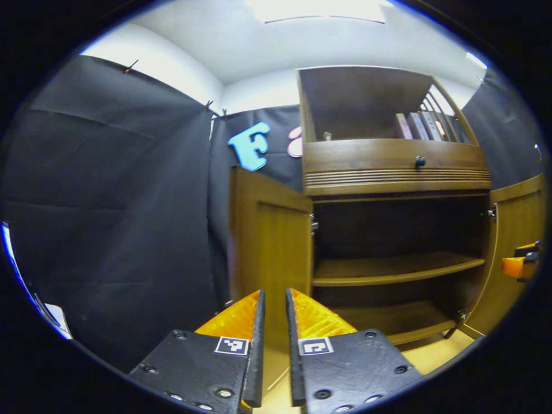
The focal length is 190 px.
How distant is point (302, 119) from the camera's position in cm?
43.6

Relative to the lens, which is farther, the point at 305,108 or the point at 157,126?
the point at 157,126

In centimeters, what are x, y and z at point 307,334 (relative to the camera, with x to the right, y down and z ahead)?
(1.5, 7.4, 7.2)

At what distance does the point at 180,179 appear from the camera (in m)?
0.754

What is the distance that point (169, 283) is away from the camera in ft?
2.028

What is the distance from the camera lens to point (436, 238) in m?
0.532

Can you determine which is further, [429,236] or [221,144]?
[221,144]

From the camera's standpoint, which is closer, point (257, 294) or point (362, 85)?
point (257, 294)

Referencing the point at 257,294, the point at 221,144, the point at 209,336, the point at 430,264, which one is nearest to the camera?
the point at 209,336

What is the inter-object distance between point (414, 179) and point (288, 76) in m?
1.875

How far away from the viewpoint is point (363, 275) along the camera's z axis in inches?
15.32

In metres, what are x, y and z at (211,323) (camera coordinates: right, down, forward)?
(-0.038, 0.077, 0.082)

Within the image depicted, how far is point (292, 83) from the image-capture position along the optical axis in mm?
1420

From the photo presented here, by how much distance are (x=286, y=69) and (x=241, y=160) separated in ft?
5.190

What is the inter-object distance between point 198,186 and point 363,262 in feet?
2.632

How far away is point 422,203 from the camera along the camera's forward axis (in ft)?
1.833

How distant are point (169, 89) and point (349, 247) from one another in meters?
1.207

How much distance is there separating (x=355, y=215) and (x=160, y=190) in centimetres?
78.6

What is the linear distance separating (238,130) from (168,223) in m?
0.701

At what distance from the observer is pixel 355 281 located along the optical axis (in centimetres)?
34.7

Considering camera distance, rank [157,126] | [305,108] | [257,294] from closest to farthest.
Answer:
[257,294], [305,108], [157,126]

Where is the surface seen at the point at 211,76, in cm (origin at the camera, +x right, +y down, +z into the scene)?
(-74.3, -166.1, 147.3)

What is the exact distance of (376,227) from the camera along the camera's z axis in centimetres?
61.8
